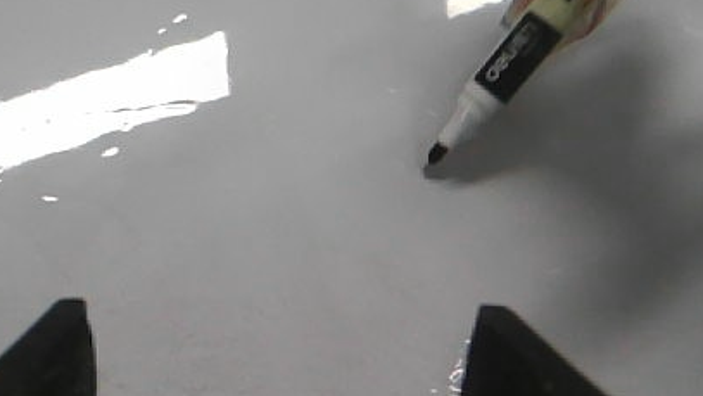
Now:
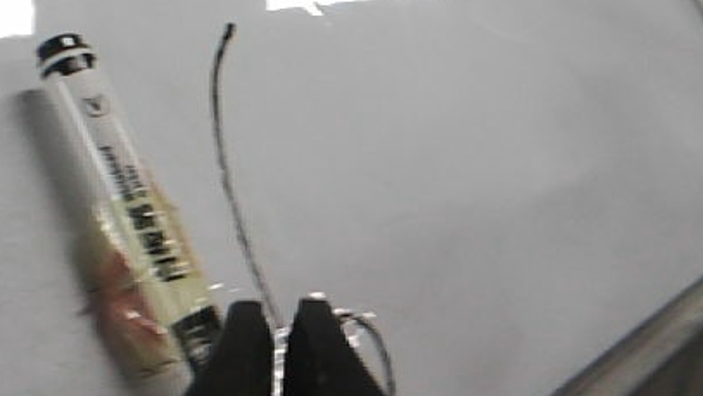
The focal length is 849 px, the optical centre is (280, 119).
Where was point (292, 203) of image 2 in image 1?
hidden
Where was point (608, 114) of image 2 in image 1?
out of view
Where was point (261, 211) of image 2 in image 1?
hidden
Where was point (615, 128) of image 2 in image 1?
out of view
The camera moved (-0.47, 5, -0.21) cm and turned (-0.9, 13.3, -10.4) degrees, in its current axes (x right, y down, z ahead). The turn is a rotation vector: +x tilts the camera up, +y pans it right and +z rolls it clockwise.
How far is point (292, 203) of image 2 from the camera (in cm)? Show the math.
In image 1: hidden, so can't triangulate
Depth by eye ≈ 28.4 cm
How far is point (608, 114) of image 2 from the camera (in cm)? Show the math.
In image 1: out of view, so can't triangulate
Depth by eye ≈ 44.0 cm
